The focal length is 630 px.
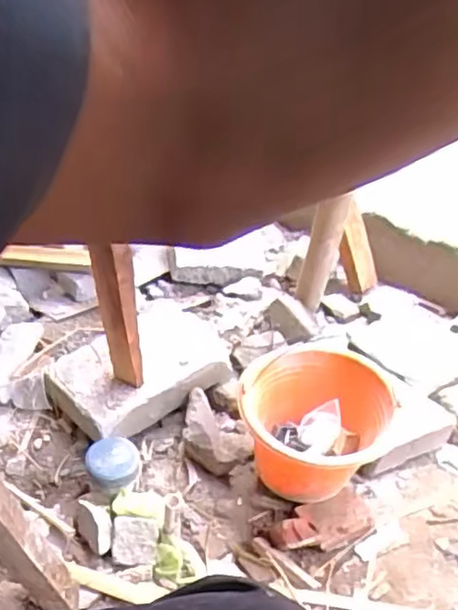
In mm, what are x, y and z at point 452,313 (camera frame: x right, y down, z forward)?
(480, 38, 1528)

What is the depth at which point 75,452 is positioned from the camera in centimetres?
112.8

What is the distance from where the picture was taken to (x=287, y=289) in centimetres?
160.0

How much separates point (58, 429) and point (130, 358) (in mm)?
207

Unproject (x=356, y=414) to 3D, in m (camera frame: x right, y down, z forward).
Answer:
(0.221, 0.199, 1.146)

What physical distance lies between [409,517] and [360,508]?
99 mm

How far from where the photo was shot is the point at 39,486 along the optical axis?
107.3 centimetres

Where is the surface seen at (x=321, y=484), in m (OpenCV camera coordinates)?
(0.148, 0.288, 1.005)

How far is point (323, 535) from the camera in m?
0.998

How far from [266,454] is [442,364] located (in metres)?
0.531

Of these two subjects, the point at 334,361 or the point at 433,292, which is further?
the point at 433,292

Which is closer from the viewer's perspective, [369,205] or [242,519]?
[242,519]

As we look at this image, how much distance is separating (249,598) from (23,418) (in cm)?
90.9

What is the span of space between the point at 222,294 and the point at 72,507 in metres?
0.669

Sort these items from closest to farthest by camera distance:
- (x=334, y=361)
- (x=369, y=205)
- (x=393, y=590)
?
(x=393, y=590), (x=334, y=361), (x=369, y=205)

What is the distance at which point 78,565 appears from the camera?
3.016 ft

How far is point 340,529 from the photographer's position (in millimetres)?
1042

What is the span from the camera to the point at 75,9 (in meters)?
0.143

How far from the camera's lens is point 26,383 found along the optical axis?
117.0cm

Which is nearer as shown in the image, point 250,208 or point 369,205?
point 250,208

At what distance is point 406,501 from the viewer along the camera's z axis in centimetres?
114.2

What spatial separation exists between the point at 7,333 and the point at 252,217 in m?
1.172

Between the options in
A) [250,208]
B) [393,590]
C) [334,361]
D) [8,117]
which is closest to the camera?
[8,117]
